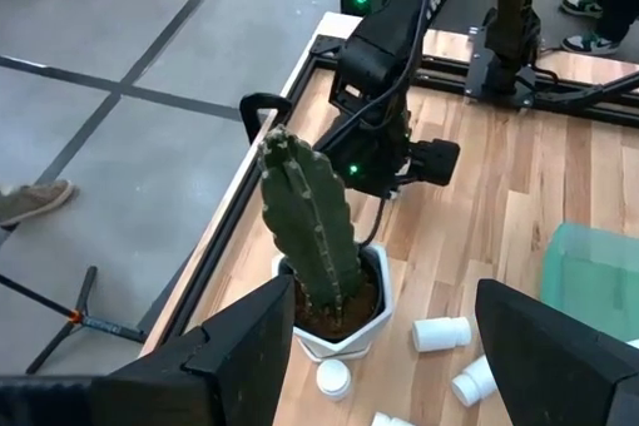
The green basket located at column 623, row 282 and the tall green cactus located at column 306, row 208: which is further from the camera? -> The green basket
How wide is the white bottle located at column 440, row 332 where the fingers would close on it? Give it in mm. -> Approx. 38 millimeters
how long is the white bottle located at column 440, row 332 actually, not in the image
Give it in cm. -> Approx. 7.4 centimeters
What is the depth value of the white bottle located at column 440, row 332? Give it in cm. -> Approx. 52.3 centimeters
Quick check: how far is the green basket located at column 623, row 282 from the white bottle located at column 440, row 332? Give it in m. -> Approx. 0.298 meters
